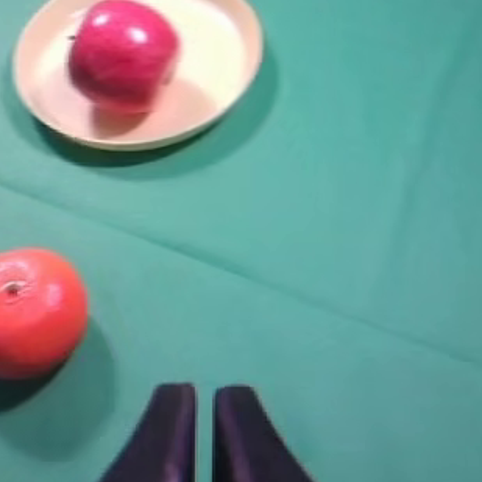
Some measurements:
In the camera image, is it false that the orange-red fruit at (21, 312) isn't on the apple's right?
no
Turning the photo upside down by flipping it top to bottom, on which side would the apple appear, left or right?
left
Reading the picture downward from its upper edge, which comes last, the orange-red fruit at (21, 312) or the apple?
the orange-red fruit
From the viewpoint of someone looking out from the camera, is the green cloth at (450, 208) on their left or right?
right
